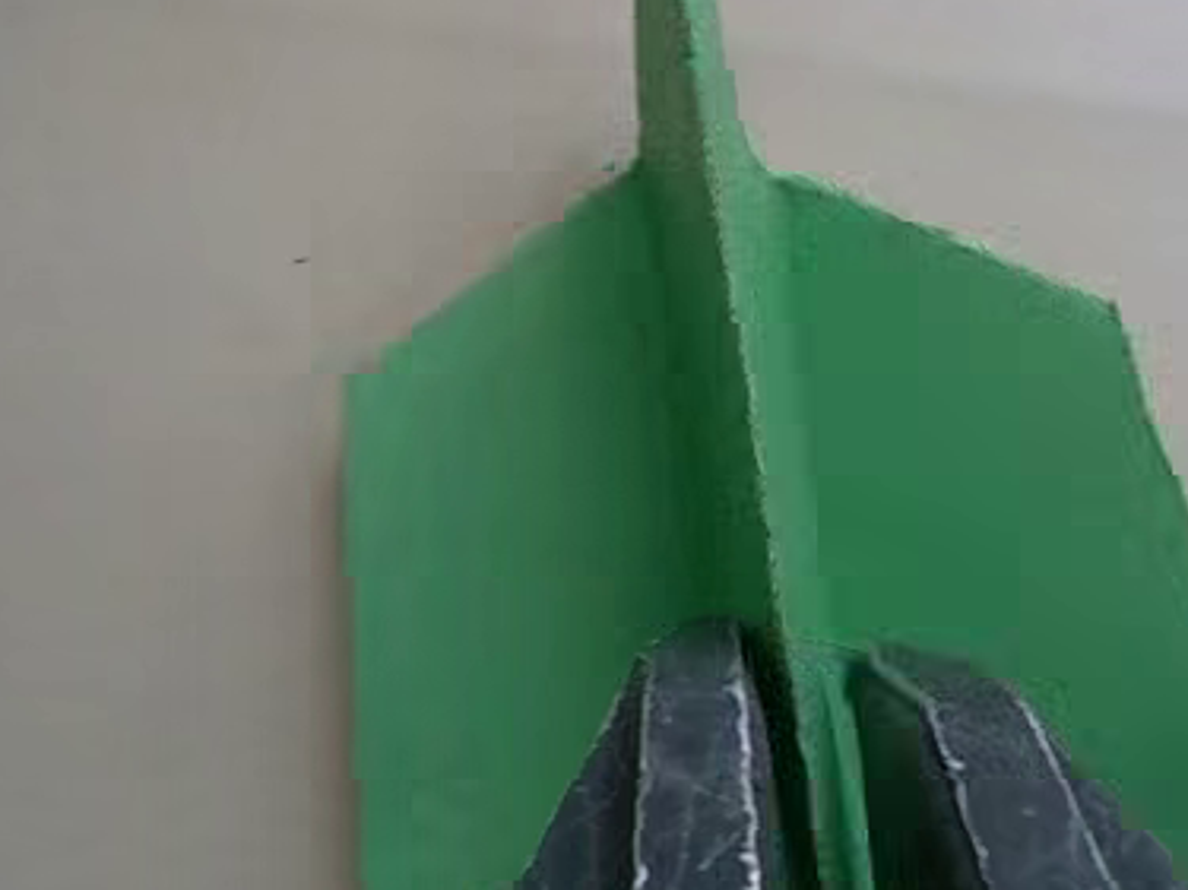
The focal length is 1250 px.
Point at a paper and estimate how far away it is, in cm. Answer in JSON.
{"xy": [749, 397], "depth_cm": 9.5}
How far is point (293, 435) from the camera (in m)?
0.14
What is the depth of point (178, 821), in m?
0.11
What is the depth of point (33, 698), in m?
0.12
